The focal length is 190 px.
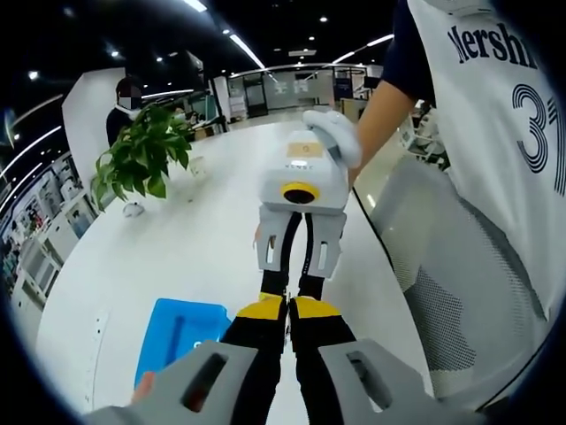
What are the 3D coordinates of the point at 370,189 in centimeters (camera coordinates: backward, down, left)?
(-192.9, -26.6, -94.1)

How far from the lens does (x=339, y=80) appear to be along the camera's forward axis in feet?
15.07

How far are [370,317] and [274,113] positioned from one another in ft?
21.05

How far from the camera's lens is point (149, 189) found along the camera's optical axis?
42.2cm

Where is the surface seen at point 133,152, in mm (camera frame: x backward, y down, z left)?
(-344, -157, 400)

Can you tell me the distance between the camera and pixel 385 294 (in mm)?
234

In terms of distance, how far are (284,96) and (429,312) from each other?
652.3cm

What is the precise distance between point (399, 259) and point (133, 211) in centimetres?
81.4

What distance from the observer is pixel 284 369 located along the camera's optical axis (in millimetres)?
171

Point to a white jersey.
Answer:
(496,132)

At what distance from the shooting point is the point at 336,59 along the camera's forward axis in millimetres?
4331

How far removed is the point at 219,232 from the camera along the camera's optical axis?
40.6 centimetres

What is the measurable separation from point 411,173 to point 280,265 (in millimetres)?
285

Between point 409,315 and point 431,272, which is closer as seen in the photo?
point 409,315

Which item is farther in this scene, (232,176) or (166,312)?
(232,176)

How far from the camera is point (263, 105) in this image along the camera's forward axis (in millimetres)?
5506

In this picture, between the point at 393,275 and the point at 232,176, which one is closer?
the point at 393,275

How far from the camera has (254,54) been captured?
385.5cm
